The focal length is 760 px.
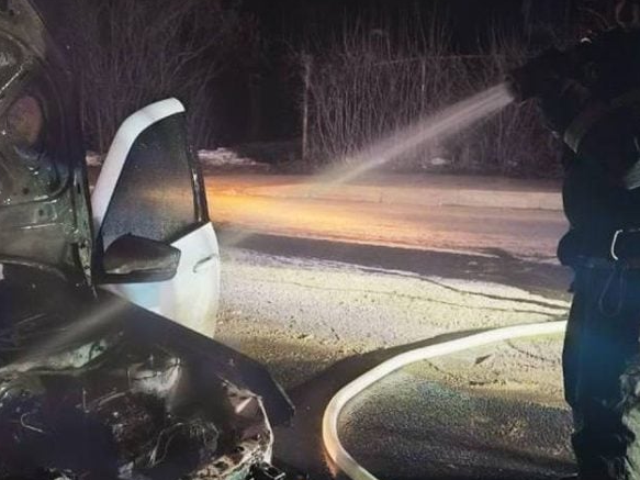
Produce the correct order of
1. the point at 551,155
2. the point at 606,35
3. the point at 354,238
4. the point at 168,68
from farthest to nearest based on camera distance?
1. the point at 168,68
2. the point at 551,155
3. the point at 354,238
4. the point at 606,35

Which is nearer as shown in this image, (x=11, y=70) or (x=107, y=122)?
(x=11, y=70)

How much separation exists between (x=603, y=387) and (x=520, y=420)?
1.32 metres

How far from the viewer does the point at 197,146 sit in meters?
15.0

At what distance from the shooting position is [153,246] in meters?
3.00

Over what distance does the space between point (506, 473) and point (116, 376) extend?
2.27 metres

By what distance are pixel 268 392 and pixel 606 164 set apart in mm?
1513

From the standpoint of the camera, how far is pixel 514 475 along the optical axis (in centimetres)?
389

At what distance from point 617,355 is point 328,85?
421 inches

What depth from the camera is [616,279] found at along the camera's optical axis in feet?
10.1

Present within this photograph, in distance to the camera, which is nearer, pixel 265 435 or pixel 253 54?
pixel 265 435

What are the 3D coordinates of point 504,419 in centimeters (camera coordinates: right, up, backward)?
(105, -102, -440)

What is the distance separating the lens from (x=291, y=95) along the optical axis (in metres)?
16.8

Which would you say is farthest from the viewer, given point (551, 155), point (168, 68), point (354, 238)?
point (168, 68)

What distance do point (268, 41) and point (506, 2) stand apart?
6.23m

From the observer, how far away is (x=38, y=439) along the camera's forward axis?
2.36 metres

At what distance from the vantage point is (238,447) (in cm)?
220

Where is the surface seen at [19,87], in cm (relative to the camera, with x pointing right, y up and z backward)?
(-109, 55, -268)

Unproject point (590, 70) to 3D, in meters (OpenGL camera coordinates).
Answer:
(1.11, 0.70, -3.13)

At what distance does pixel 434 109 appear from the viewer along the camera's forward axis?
13.2m

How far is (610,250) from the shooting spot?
3.02 meters

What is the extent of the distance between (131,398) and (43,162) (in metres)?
0.98
